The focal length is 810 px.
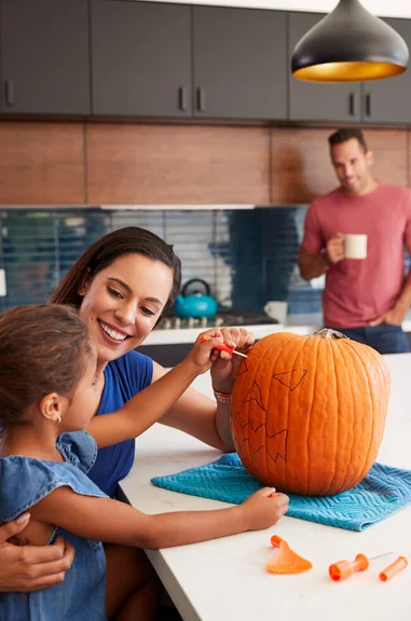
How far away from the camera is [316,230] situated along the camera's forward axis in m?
3.88

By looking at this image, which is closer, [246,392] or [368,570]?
[368,570]

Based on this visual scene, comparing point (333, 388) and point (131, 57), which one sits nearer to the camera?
point (333, 388)

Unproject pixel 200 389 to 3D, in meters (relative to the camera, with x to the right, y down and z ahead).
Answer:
(-0.01, 0.20, 2.09)

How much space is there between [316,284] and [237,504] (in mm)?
3409

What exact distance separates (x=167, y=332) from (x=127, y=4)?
5.13 feet

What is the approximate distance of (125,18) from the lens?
3834 mm

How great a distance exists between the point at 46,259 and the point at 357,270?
1604mm

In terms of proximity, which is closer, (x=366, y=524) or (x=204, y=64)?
(x=366, y=524)

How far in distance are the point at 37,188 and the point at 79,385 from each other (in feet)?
9.32

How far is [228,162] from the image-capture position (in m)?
4.17

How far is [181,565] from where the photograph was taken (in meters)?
1.07

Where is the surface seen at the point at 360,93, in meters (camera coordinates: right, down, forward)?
(0.81, -1.14, 4.23)

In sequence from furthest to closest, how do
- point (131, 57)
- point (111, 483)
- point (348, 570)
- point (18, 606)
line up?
1. point (131, 57)
2. point (111, 483)
3. point (18, 606)
4. point (348, 570)

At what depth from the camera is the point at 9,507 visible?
114cm

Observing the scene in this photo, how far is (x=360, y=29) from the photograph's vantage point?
7.01 ft

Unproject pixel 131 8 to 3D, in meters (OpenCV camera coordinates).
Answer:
(-0.35, -1.43, 3.84)

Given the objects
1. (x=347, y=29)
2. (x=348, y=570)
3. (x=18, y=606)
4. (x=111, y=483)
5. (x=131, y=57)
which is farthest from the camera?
(x=131, y=57)

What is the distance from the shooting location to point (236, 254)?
458 cm

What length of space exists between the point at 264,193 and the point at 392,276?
2.81ft

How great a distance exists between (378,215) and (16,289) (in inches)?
72.9

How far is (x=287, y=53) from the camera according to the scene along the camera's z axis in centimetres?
410

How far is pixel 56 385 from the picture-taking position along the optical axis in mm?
1181
